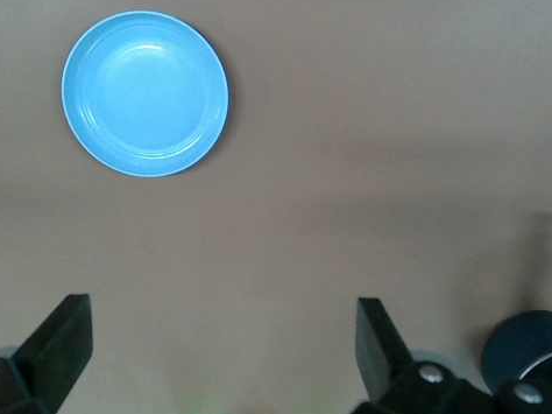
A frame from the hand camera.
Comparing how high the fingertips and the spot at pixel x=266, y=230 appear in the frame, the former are lower.
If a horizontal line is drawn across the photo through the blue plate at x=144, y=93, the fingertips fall below it.
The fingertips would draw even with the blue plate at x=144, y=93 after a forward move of 39.9 centimeters.
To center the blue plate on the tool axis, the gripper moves 12.3 centimeters to the left and 7.6 centimeters up.
